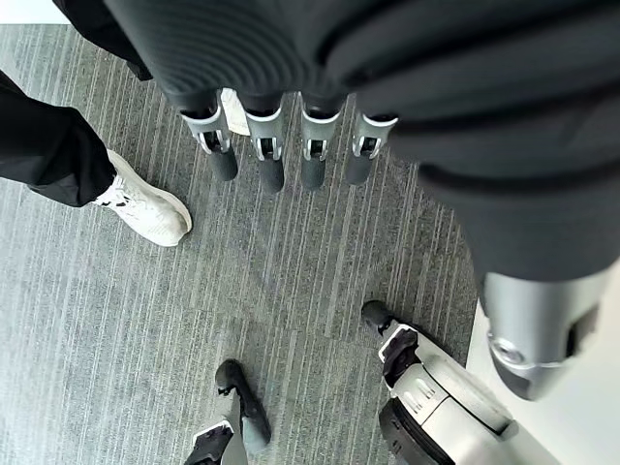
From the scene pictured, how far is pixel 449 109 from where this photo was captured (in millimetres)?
56

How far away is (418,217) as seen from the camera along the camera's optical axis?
0.600 m

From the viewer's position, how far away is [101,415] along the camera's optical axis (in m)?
0.704

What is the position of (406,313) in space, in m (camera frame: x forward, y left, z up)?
(0.609, -0.180, -0.128)

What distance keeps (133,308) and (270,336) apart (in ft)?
1.057

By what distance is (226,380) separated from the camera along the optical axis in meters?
0.628

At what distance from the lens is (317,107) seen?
0.133 meters

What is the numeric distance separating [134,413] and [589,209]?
87.9cm

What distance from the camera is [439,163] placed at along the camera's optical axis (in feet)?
0.215

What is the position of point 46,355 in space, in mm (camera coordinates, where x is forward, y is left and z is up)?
(716, 641, -249)

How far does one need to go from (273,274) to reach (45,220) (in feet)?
1.820

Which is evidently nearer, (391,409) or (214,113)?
(214,113)

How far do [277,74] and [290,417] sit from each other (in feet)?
2.324

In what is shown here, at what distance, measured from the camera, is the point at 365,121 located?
129 mm

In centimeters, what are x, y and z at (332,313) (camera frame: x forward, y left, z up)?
(63.2, -3.3, -13.3)

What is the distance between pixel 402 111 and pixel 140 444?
0.895 metres

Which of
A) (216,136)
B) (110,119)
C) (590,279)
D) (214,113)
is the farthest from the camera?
(110,119)

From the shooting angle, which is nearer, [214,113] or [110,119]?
[214,113]

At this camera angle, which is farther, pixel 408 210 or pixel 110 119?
pixel 110 119

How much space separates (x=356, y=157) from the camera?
0.164m

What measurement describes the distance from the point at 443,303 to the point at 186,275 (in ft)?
1.779

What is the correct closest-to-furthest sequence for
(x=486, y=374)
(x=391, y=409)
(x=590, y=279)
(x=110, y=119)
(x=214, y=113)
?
(x=590, y=279)
(x=214, y=113)
(x=391, y=409)
(x=486, y=374)
(x=110, y=119)

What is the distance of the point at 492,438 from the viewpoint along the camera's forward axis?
9.71 inches
